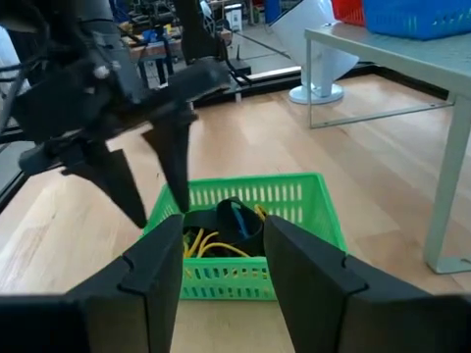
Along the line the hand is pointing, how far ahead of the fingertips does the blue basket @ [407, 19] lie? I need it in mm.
215 mm.
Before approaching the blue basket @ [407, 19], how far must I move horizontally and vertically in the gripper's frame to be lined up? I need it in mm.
175 mm to the right, 88 mm up.
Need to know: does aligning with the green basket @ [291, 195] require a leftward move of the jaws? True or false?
False.
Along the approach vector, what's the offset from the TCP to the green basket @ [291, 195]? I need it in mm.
182 mm.
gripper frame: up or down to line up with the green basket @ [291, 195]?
Down.
